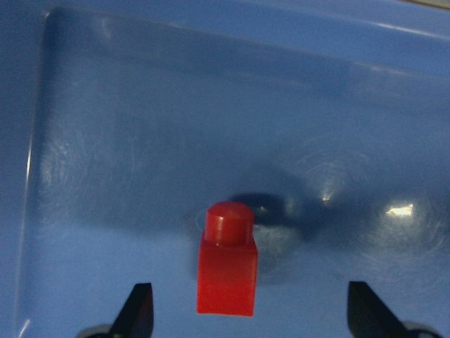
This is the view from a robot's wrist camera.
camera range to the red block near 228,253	17 cm.
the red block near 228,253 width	3 cm.
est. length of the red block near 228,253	6 cm.
